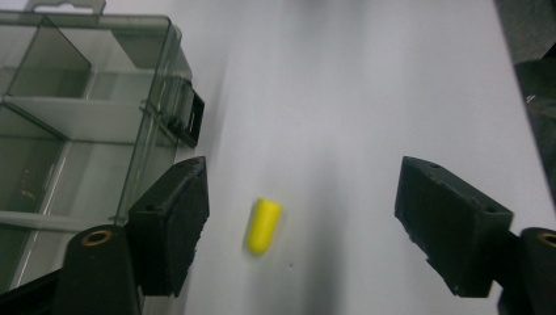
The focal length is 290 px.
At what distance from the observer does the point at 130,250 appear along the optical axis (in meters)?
0.07

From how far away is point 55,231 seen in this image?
139mm

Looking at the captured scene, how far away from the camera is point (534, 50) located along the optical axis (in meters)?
1.02

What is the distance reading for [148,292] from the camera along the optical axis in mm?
69

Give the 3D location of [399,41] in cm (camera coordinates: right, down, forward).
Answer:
(7.8, -7.5, 18.3)

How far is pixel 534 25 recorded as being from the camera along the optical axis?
106.5cm

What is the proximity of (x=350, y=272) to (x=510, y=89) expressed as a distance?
0.15 m

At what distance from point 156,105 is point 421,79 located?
15.0cm

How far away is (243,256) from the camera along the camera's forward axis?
0.449 feet

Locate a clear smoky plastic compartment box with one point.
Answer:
(80, 118)

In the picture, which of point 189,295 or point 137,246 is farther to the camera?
point 189,295

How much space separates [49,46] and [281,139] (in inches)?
4.94

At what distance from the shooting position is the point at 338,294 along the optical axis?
131mm

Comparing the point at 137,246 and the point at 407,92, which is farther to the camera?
the point at 407,92

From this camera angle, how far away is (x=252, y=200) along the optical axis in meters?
0.15

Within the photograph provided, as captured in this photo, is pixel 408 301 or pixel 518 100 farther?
pixel 518 100

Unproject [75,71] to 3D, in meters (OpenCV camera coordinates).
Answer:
(-0.114, -0.048, 0.158)

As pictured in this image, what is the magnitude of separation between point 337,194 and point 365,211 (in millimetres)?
16
